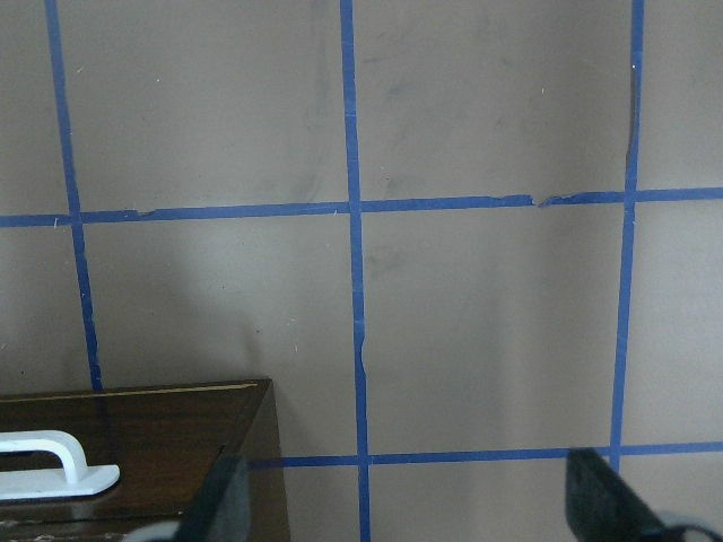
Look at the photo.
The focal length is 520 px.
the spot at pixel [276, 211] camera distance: 45.5 centimeters
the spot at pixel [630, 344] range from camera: 47.6 centimeters
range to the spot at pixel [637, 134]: 44.2 centimeters
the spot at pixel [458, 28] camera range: 42.7 centimeters
